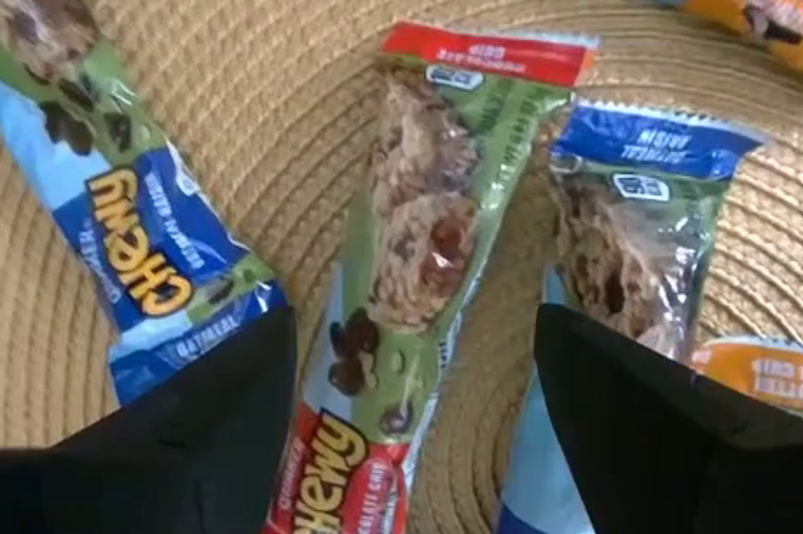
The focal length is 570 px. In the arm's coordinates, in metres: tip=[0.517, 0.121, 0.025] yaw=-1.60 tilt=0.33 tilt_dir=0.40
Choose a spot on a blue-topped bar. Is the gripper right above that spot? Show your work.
Blue-topped bar: at (631, 238)
Spot straight below the gripper: (416, 304)
Offset right in the image ≈ 0.042 m
Offset up in the image ≈ 0.017 m
Image right, in the arm's axes = (cos(yaw), sin(yaw)) = (cos(-1.60), sin(-1.60)) = (-0.029, -1.000)
Image up, in the arm's axes = (-sin(yaw), cos(yaw)) = (1.000, -0.029)
Move = offset right × image right + offset up × image up = 0.042 × (-0.029, -1.000) + 0.017 × (1.000, -0.029) = (0.016, -0.042) m
Goal = tip + move = (0.517, 0.121) + (0.016, -0.042) = (0.533, 0.079) m
Length of the move = √(0.016² + (-0.042)²) = 0.045 m
Lined up (within 0.02 m)? 0.045 ≥ 0.02, so no
